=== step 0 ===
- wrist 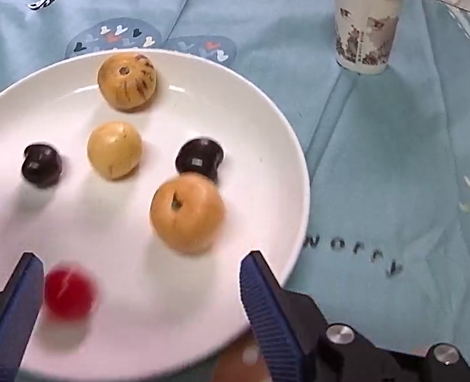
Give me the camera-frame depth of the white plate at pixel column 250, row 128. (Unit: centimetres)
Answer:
27.1 centimeters.
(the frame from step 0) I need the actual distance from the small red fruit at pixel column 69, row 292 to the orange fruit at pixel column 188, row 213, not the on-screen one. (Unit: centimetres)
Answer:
7.7 centimeters.
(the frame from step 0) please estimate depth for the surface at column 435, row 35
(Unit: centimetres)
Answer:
37.3 centimeters.
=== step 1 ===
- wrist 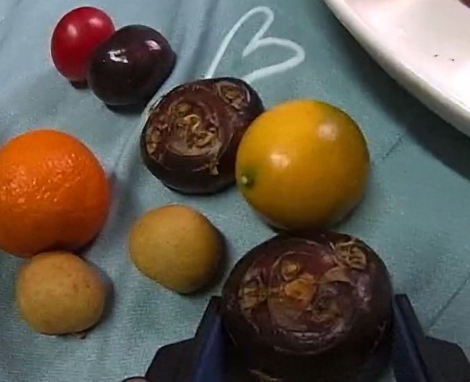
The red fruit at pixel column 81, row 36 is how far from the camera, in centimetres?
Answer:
16.3 centimeters.
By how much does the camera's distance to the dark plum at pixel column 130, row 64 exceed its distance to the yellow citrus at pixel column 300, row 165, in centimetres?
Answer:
4.5 centimeters.
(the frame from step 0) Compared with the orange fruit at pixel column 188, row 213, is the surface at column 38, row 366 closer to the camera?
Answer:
Yes.
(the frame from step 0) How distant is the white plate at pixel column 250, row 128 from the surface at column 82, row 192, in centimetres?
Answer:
12.5 centimeters.
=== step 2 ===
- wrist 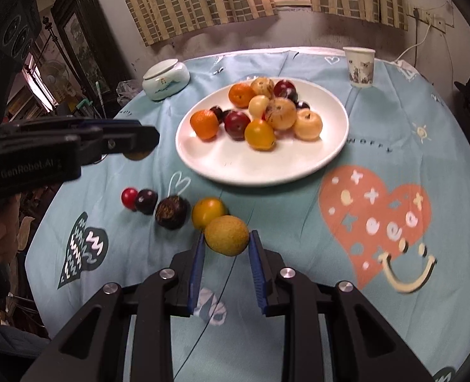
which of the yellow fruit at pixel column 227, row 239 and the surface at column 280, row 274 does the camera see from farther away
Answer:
The yellow fruit at pixel column 227, row 239.
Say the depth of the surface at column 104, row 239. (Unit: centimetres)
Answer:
24.0 centimeters.
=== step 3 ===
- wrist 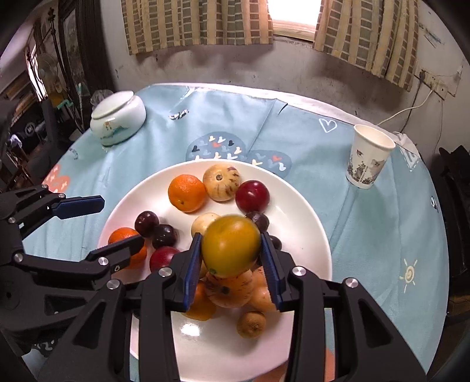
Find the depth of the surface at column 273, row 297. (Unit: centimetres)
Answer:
7.0 centimeters.
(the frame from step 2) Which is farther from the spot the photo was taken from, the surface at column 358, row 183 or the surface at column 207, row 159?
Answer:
The surface at column 207, row 159.
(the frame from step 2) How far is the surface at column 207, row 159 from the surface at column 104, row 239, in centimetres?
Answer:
19.8 centimeters.
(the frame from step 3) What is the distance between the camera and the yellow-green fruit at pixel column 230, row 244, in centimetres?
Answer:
9.2 centimeters.
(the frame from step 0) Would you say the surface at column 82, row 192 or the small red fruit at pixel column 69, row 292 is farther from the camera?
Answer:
The surface at column 82, row 192.
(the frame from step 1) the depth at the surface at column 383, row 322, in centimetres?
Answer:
10.1 centimeters.
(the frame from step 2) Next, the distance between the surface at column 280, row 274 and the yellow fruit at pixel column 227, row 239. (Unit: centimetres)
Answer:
4.7 centimeters.
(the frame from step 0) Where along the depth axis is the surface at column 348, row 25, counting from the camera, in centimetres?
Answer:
30.6 centimeters.
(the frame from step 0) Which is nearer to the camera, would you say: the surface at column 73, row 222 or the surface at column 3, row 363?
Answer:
The surface at column 3, row 363.
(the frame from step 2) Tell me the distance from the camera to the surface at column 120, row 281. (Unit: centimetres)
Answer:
19.7 centimeters.
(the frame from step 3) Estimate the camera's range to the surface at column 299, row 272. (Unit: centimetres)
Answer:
7.2 centimeters.
